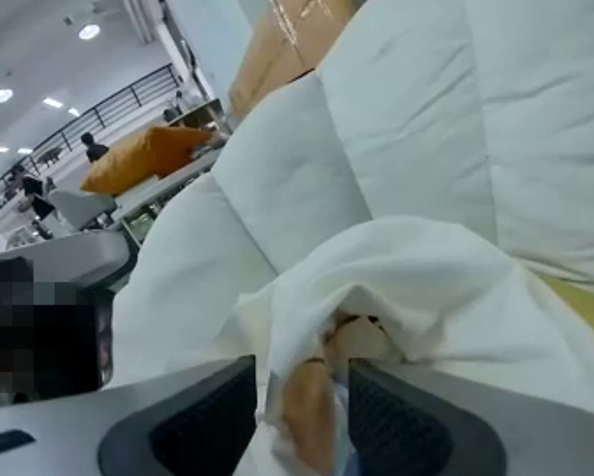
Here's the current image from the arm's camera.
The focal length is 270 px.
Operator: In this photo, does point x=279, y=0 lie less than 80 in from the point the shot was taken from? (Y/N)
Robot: Y
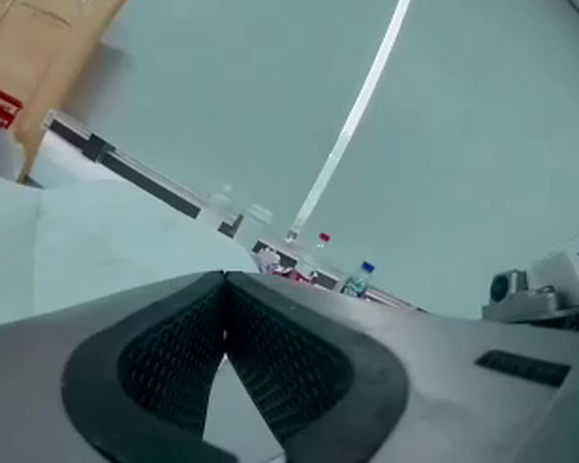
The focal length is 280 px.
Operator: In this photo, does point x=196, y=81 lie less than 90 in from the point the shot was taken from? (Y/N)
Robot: Y
